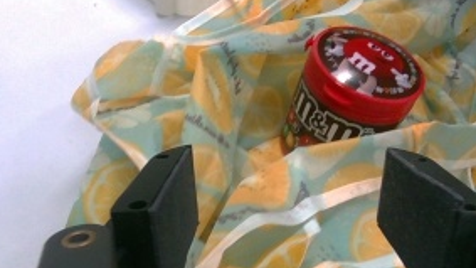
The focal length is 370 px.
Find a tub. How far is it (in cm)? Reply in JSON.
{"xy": [349, 86], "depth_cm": 18.0}
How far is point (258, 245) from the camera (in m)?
0.135
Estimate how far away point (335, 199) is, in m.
0.178
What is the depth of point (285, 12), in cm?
26.4
